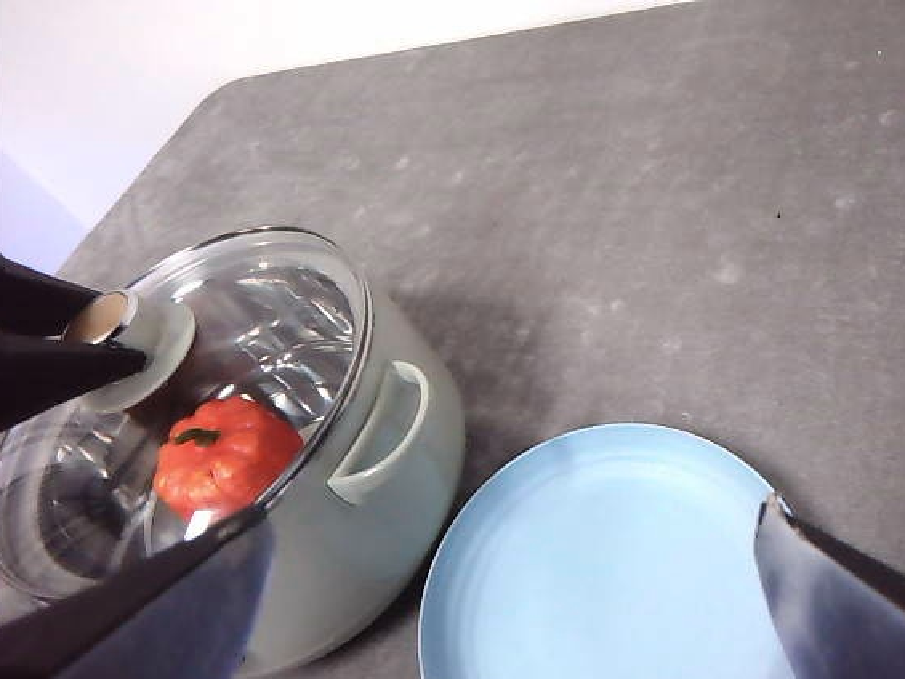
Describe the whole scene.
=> A pale pot with a clear lid stands on a grey tabletop, and a red-orange vegetable with a green stem can be seen through the lid. A light blue plate sits beside the pot. Dark gripper parts reach in from the edges, and some of them are at the knob of the lid.
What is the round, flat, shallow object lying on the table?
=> It is a plate.
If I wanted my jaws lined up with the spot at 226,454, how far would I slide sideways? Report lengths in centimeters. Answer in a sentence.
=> I need to move sideways to line up with the spot at 226,454, and the move is 15.7 cm left.
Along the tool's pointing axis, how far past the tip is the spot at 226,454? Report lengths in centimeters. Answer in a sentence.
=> In the gripper's forward direction, the gap from the tips to the spot at 226,454 measures 23.9 cm.
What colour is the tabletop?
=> Grey
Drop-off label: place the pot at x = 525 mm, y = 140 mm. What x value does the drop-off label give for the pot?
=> The label gives an x value of 525 mm.
